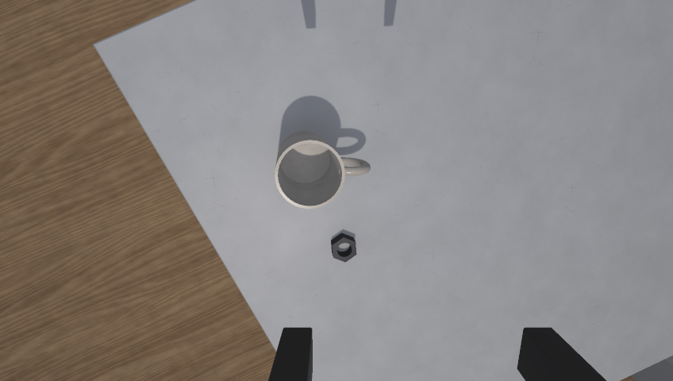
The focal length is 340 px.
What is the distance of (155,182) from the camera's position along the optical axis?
129.5 centimetres

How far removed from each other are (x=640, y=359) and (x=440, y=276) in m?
0.44

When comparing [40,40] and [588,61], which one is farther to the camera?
[40,40]

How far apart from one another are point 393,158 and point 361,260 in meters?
0.15

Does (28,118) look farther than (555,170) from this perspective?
Yes

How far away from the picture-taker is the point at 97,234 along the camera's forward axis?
51.75 inches

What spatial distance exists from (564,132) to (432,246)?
0.802 ft

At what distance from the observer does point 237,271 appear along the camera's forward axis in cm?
46.7

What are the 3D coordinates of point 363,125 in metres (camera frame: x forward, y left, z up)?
(0.440, -0.034, 0.083)

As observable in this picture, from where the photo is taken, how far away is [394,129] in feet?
1.47

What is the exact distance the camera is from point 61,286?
134.7 cm

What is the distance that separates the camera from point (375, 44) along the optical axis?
0.42 metres

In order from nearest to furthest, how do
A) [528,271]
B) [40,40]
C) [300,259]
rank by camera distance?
[300,259] < [528,271] < [40,40]

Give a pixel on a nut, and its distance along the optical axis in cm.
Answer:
(346,253), 47.4 cm

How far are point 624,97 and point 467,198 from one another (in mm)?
262

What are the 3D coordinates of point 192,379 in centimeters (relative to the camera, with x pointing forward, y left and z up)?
(153.6, 64.6, -84.8)

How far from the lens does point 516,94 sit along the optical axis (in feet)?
1.50

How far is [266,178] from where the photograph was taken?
440mm

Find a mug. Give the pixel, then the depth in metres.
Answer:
(313, 170), 0.442 metres
